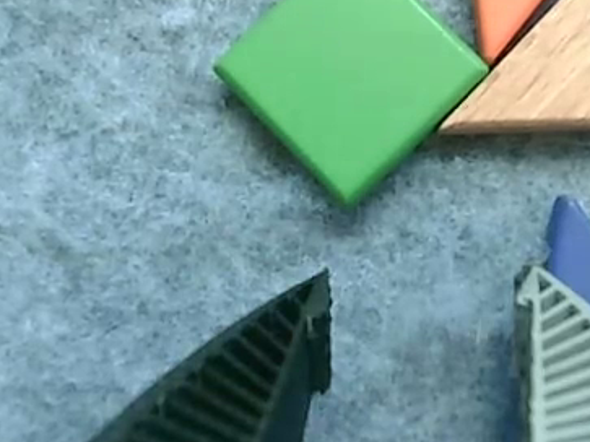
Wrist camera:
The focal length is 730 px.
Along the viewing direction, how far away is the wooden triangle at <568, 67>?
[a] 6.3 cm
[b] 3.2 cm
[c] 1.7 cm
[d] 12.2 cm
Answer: d
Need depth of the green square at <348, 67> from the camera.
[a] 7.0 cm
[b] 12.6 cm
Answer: b
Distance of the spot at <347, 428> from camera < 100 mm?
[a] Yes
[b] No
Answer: b
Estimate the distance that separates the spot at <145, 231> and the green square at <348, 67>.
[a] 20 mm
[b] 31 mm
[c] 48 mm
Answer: c
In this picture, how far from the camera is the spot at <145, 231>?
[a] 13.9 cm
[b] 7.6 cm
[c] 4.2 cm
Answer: a
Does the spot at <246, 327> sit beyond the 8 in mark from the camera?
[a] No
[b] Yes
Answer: a
